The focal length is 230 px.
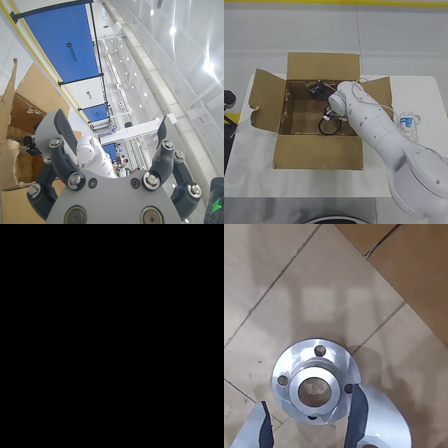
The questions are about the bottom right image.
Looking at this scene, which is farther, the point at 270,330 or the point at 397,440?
the point at 270,330

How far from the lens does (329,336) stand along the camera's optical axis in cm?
15.0

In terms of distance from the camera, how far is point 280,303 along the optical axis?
146 mm

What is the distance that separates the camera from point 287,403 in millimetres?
149

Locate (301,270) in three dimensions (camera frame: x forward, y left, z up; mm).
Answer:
(144, 20, 36)

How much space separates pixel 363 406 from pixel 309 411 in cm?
5.1

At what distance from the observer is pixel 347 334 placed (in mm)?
150

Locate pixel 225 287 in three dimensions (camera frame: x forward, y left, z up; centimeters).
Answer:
(14.2, 6.4, 2.7)

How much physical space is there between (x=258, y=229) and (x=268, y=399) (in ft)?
0.334

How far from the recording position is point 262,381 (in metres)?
0.152

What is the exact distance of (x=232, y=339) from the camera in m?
0.147

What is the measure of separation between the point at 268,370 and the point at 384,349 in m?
0.076

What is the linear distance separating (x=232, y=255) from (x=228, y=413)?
3.94 inches

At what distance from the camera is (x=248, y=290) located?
0.470 ft

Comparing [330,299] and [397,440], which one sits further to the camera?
[330,299]

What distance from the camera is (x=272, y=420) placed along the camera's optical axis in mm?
156

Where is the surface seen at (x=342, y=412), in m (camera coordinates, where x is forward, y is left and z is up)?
(0.153, -0.005, -0.052)

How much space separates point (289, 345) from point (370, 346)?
5.1 centimetres

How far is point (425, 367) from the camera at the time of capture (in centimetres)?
15.5

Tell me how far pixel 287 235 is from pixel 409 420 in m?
0.140
